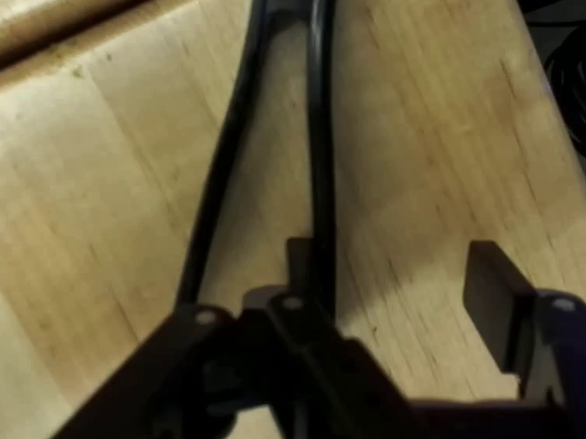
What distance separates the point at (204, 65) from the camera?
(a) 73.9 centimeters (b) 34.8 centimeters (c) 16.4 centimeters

c

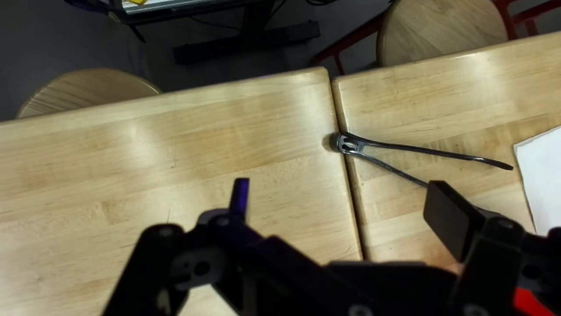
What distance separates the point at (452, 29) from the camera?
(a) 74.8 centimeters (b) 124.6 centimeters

a

